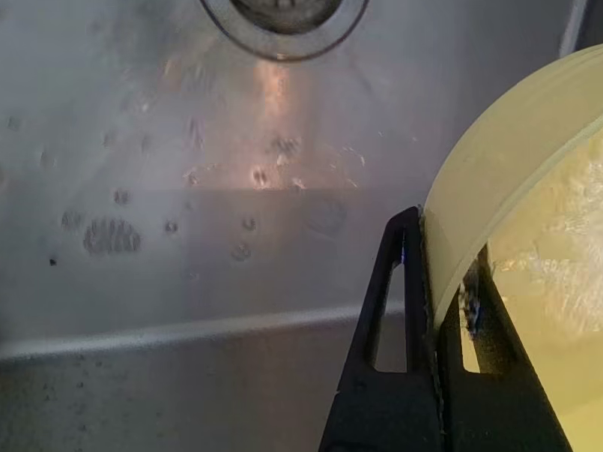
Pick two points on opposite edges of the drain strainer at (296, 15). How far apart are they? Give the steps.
Real size ≈ 10.7 cm
Endpoints: (210, 15), (360, 15)
Size in the image = 360 − 210 = 150 px
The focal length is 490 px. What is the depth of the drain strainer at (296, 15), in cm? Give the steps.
Depth = focal length × real size / size in the image = 490 × 10.7 / 150 = 35.0 cm
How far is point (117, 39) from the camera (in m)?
0.301
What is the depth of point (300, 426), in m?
0.338
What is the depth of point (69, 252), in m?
0.331
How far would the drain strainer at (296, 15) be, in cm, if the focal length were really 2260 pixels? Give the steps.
Depth = focal length × real size / size in the image = 2260 × 10.7 / 150 = 161.2 cm
